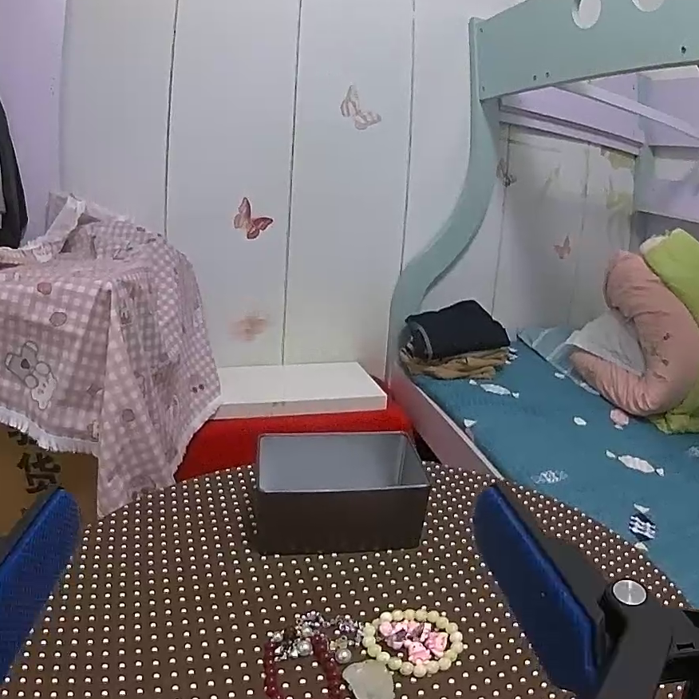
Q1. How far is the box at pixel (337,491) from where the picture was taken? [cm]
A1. Roughly 37.9 centimetres.

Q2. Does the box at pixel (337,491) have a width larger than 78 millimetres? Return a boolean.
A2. true

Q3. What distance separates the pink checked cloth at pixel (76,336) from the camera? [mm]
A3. The camera is 825 millimetres from the pink checked cloth at pixel (76,336).

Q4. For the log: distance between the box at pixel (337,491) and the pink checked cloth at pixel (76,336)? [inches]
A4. Just about 24.4 inches.

